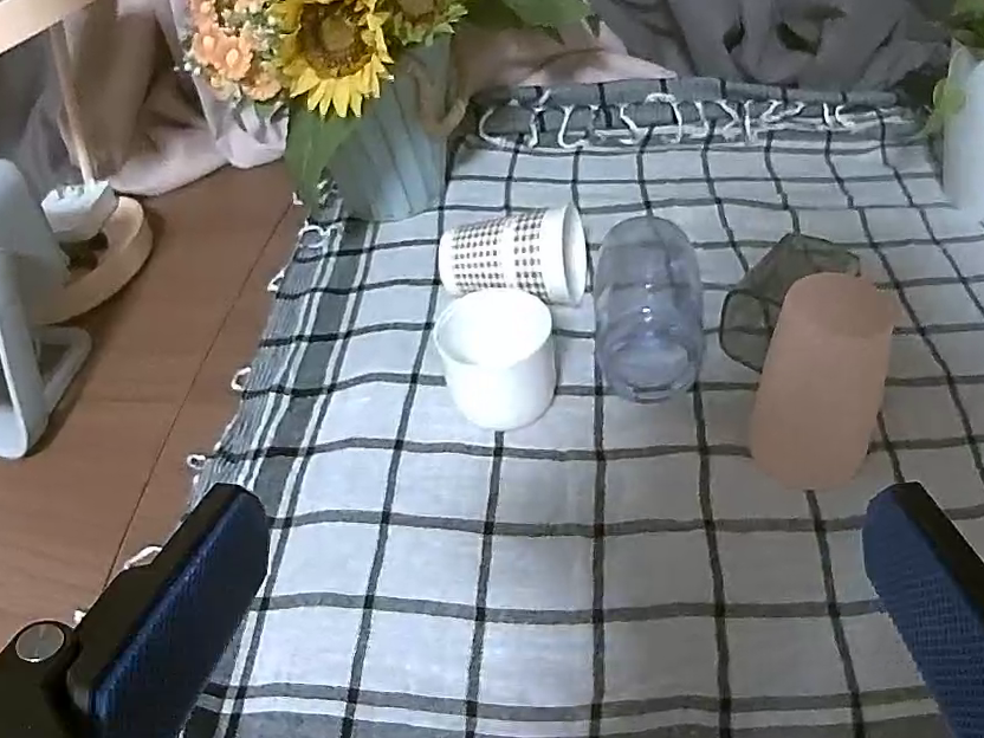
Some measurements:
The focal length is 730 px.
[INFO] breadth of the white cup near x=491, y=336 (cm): 6
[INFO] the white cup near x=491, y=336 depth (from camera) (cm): 43
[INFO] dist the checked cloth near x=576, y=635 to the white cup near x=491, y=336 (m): 0.18
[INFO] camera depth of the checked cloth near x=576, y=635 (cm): 32
